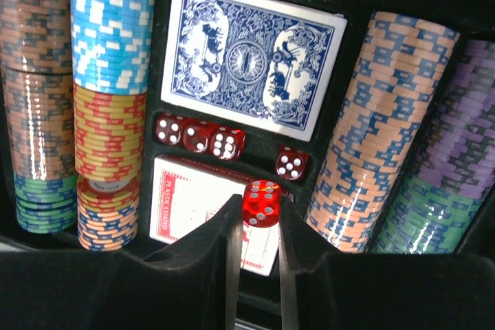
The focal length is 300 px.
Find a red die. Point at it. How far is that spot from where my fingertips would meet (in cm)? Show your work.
Where the fingertips would meet: at (261, 201), depth ~ 14.9 cm
Red die: at (262, 194), depth ~ 14.8 cm
Ahead = object depth - fingertip depth = 14.8 - 14.9 = -0.1 cm
Right of the fingertips ~ 0.0 cm
Down from the fingertips ~ -0.4 cm
Distance = sqrt(ahead**2 + right**2 + down**2) = sqrt((-0.1)**2 + 0.0**2 + (-0.4)**2) = 0.4 cm
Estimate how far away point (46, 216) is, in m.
0.200
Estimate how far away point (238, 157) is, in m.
0.188
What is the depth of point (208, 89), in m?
0.166
